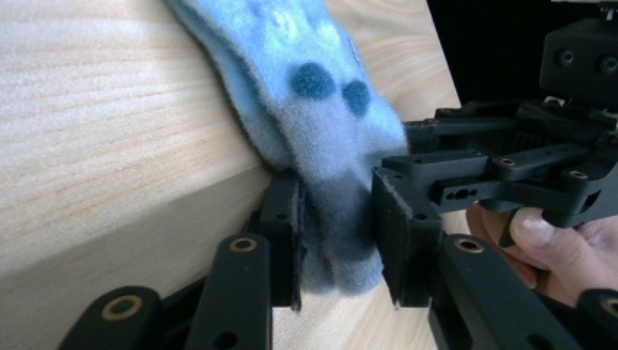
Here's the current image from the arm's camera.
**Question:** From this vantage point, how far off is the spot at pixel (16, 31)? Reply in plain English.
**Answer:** It's about 6.3 cm away.

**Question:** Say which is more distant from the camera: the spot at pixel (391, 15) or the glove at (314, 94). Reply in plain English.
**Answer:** Looks like the spot at pixel (391, 15).

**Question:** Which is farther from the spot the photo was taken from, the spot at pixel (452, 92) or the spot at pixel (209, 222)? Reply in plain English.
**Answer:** That would be the spot at pixel (452, 92).

